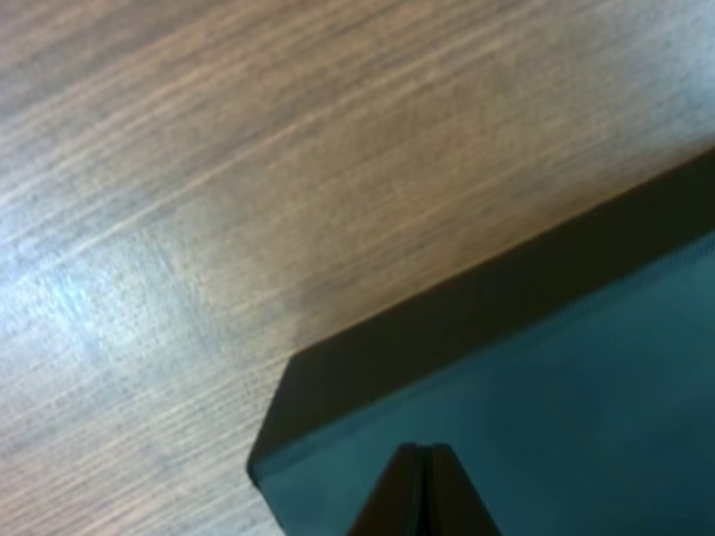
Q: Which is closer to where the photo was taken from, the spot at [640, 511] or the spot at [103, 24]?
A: The spot at [640, 511].
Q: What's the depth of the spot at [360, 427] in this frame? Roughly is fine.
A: ~12 centimeters.
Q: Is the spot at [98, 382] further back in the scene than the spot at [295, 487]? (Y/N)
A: Y.
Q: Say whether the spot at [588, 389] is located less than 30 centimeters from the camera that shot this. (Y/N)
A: Y.
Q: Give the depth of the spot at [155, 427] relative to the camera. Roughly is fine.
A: ~21 centimeters.
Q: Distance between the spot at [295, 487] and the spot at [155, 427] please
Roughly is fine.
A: ~10 centimeters.
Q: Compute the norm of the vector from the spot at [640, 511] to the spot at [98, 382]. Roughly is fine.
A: ~18 centimeters.
